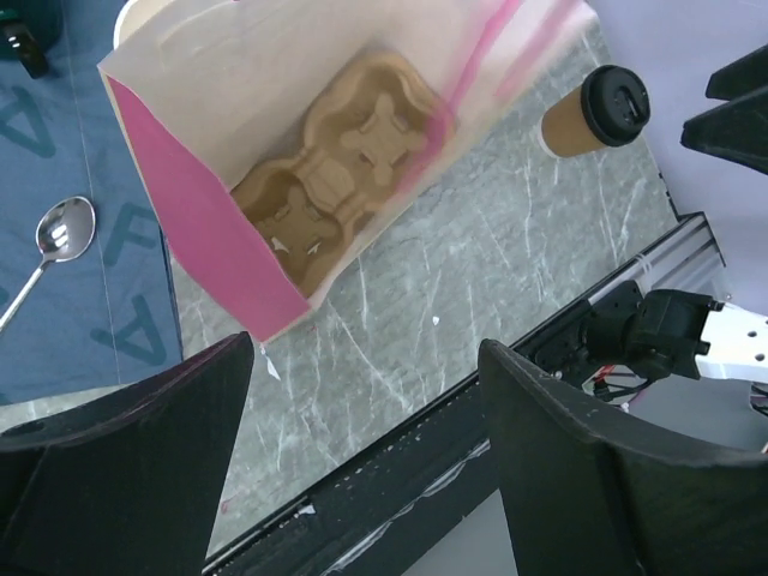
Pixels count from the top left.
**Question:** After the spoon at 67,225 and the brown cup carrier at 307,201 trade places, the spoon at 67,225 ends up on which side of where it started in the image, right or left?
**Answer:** Right.

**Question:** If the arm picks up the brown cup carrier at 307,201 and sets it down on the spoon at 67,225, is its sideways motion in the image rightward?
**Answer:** No.

